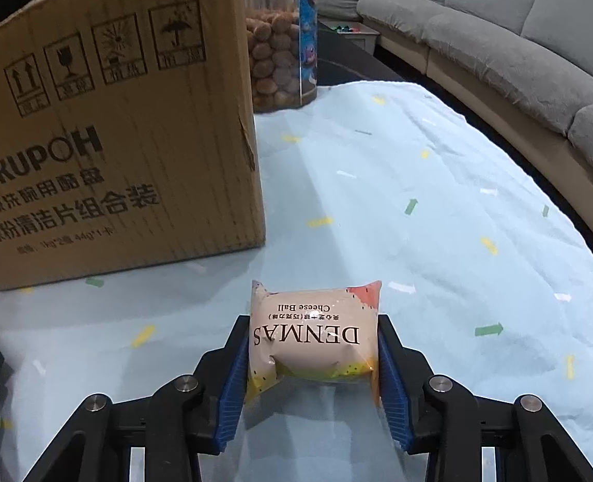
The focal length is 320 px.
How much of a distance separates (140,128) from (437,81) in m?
1.216

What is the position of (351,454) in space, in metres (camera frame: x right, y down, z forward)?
(0.021, 0.085, 0.105)

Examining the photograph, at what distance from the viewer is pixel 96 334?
14.2cm

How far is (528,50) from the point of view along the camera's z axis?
0.571m

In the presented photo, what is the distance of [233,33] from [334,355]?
11.0cm

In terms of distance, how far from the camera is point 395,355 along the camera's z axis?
85 mm

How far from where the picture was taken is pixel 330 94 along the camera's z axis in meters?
0.311

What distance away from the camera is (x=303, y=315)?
3.95 inches

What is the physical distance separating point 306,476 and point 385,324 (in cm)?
7.0

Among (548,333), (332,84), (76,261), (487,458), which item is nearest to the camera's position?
(487,458)

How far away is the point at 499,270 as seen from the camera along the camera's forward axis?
0.518 feet

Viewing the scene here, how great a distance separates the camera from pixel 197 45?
0.089 m

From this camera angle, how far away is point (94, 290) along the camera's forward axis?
0.161 metres

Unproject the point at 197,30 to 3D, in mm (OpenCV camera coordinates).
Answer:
(-34, -69, 85)

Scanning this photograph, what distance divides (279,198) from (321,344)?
128mm

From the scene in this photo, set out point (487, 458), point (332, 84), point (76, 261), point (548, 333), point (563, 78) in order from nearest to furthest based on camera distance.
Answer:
point (487, 458) → point (548, 333) → point (76, 261) → point (332, 84) → point (563, 78)

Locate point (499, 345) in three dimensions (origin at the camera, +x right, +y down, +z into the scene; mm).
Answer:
(100, 52, 129)

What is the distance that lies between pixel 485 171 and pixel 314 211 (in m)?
0.145

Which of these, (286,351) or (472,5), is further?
(472,5)

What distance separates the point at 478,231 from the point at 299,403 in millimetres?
148

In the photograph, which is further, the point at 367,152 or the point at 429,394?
the point at 367,152

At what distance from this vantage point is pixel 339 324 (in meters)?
0.097
